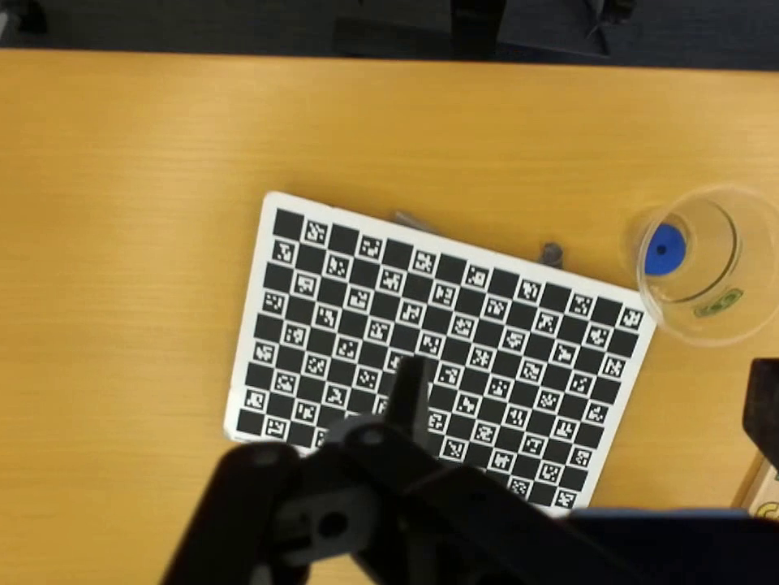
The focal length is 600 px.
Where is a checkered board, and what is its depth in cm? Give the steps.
Pixel: (372, 291)
Edges: (243, 313), (626, 400)
Span in pixels = √((626 - 243)² + (400 - 313)²) = 393 px
True span ≈ 30.2 cm
Distance = focal length · true span / span in pixels = 600 · 30.2 / 393 = 46.1 cm
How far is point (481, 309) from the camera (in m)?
0.447
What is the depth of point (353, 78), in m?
0.419
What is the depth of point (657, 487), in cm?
49.4
